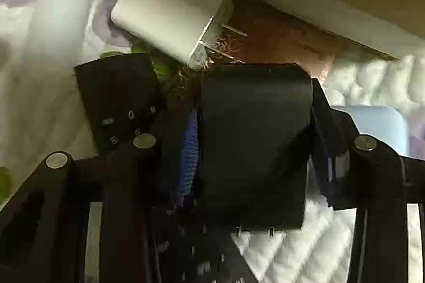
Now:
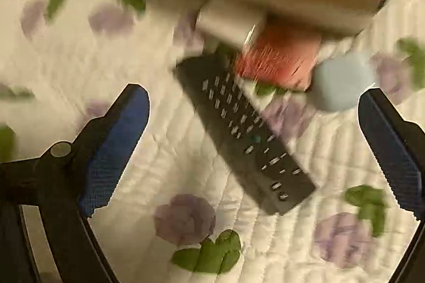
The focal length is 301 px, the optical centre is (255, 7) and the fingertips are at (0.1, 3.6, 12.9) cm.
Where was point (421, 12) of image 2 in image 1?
out of view
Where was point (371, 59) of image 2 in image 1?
[413, 113]
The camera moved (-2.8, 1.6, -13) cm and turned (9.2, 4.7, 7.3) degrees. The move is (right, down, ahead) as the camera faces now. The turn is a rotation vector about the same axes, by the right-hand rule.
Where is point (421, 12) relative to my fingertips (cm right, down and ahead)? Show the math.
Match in image 1: out of view, so can't triangulate
Estimated depth ≈ 26.3 cm
Right of the camera ≈ 16.3 cm
Down from the camera ≈ 0.5 cm
From the fingertips = (right, down, depth) - fingertips = (16.3, 0.5, 26.3) - (0.1, 3.6, 12.9) = (16.2, -3.1, 13.4) cm
Between the fingers? no
